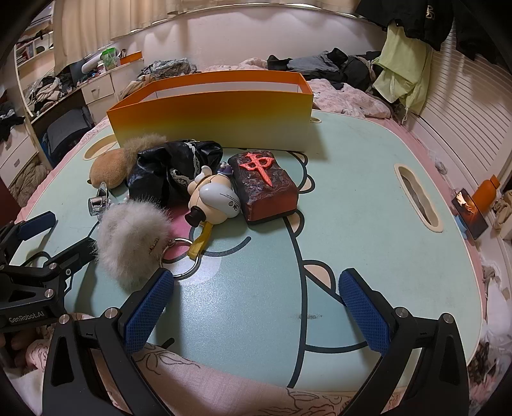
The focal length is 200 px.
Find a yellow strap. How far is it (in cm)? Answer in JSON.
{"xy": [196, 247], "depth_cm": 12.3}
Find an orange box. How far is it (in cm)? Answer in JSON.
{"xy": [235, 108], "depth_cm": 16.3}
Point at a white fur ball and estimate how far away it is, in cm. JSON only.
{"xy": [132, 242], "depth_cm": 9.6}
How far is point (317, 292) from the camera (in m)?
0.11
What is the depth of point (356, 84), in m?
0.79
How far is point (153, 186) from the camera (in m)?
0.12
